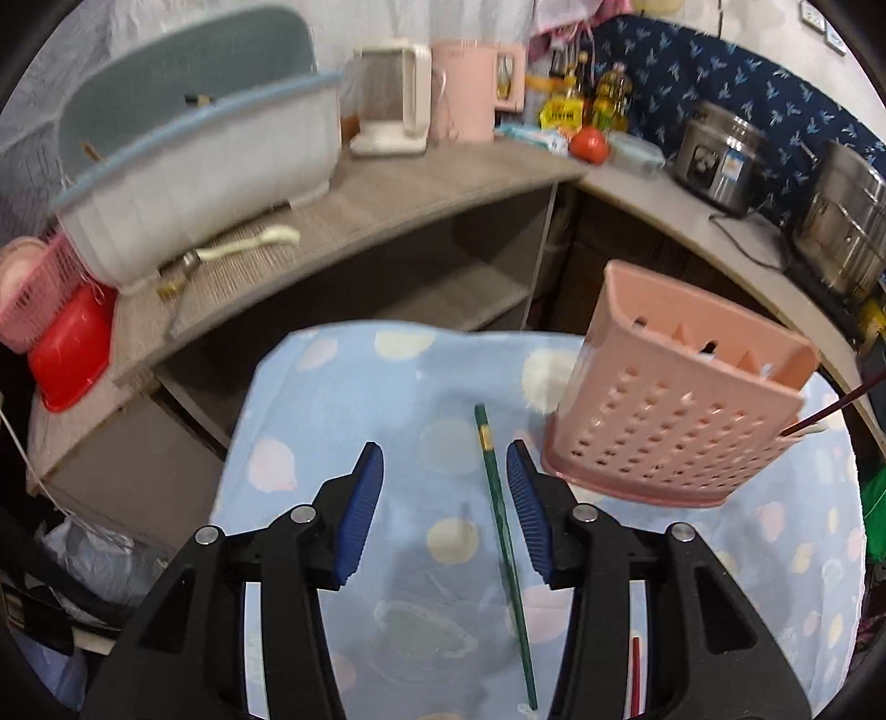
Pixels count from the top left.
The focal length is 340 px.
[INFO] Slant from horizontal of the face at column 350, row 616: 0°
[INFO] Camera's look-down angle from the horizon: 54°
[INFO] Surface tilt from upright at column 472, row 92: 2°
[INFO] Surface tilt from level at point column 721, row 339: 82°
